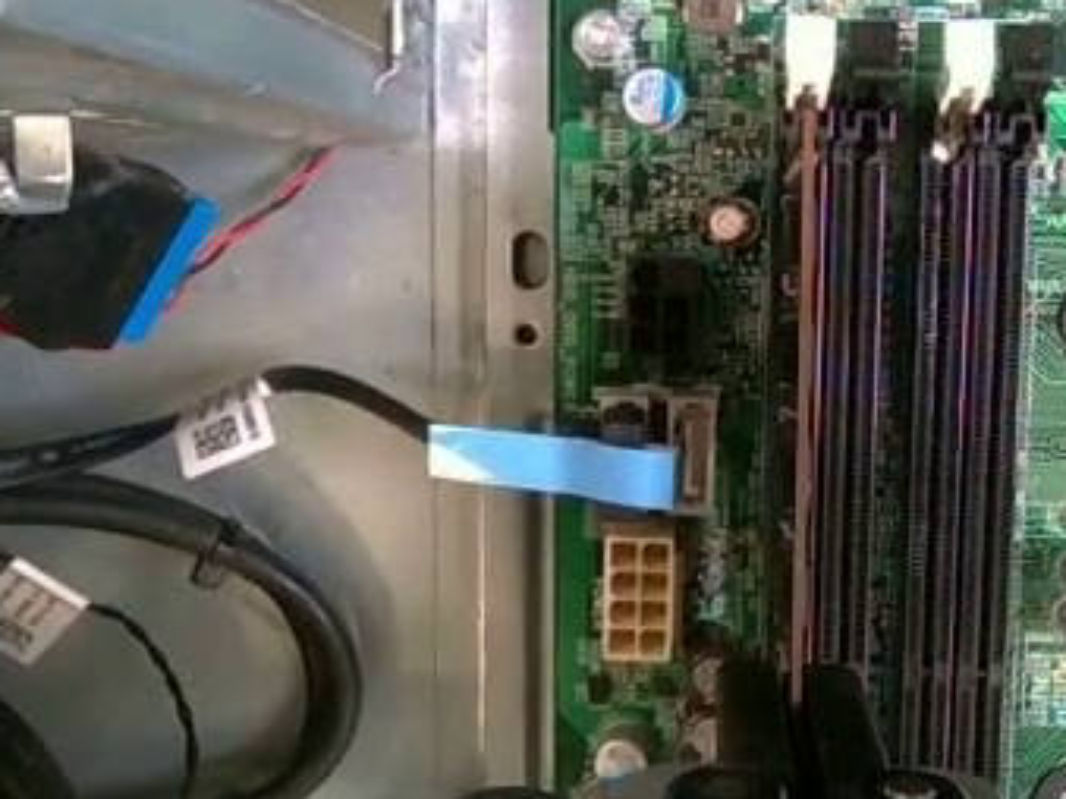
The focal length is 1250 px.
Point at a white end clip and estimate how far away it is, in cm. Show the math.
Pixel: (809, 58)
Opposite edges: (809, 17), (809, 108)
Size in pixels = 108 - 17 = 91 px
True size ≈ 1.2 cm
Depth = focal length · true size / size in pixels = 1250 · 1.2 / 91 = 16.5 cm
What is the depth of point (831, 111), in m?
0.170
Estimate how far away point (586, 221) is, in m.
0.181
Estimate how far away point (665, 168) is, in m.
0.179
